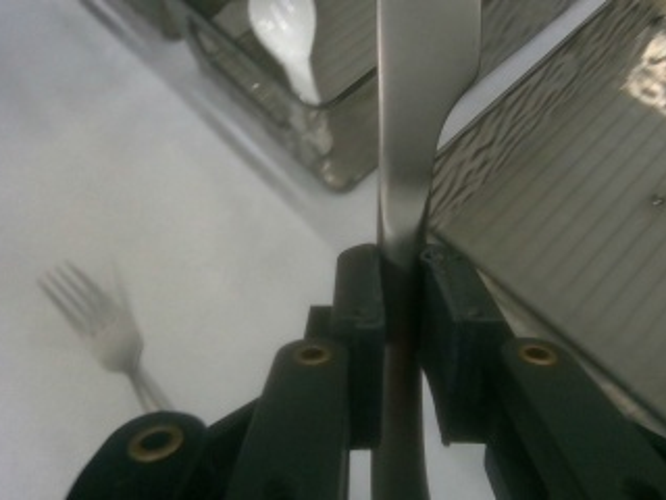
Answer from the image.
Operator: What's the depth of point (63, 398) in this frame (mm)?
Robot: 238 mm
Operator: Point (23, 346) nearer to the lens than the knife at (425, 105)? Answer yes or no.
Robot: No
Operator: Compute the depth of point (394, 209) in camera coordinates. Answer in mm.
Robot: 87 mm
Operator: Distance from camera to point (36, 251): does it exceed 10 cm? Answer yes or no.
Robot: Yes
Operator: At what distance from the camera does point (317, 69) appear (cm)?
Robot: 30.0 cm
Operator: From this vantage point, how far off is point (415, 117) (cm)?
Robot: 8.8 cm
